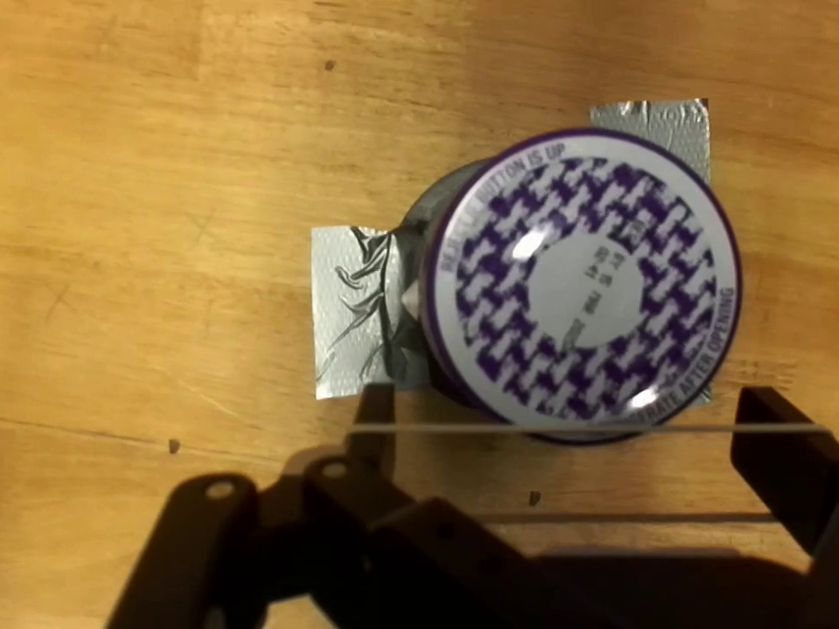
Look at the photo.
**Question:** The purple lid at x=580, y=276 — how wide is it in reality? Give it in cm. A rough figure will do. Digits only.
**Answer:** 7

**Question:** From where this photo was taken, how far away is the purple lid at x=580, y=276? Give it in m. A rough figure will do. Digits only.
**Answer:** 0.13

